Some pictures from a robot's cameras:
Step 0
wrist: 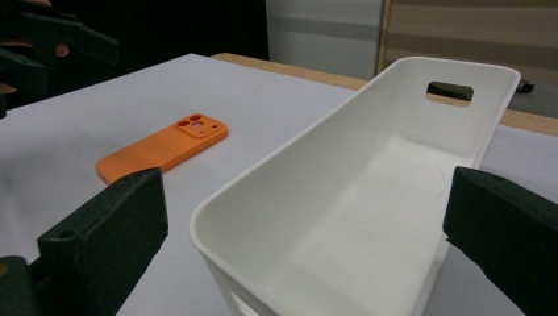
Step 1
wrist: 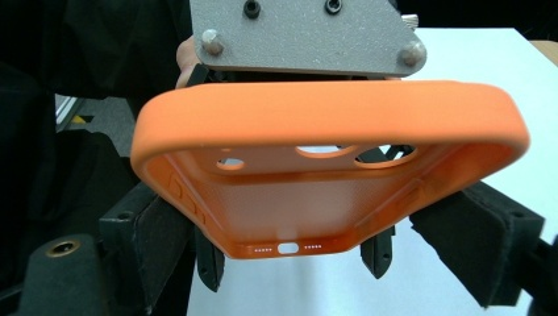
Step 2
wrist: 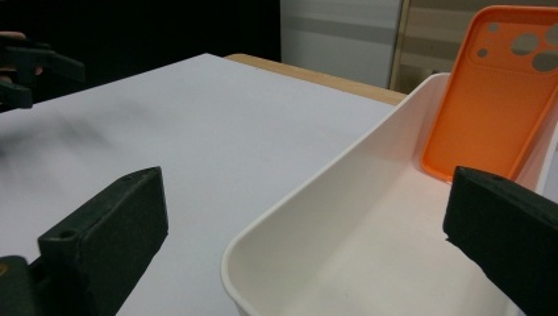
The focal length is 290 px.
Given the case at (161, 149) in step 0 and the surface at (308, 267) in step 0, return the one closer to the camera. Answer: the surface at (308, 267) in step 0
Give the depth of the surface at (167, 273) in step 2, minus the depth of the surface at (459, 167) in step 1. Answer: 0.159m
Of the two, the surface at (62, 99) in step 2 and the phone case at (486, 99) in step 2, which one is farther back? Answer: the surface at (62, 99) in step 2
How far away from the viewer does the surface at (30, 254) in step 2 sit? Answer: 0.243m
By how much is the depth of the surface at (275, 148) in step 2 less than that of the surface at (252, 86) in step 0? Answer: 0.160m
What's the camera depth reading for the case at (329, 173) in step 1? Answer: 0.072m
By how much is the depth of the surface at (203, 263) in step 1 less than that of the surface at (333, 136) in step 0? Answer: 0.078m
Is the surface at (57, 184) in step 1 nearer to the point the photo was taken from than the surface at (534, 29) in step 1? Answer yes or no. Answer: yes
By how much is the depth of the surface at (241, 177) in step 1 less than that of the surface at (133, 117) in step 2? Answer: 0.375m
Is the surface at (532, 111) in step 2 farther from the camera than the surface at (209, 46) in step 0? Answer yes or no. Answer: no
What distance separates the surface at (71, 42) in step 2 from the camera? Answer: 0.955m
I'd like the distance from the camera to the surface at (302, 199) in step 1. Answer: 0.085m
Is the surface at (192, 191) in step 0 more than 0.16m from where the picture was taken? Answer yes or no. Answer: yes
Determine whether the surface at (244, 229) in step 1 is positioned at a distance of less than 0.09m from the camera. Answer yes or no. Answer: no
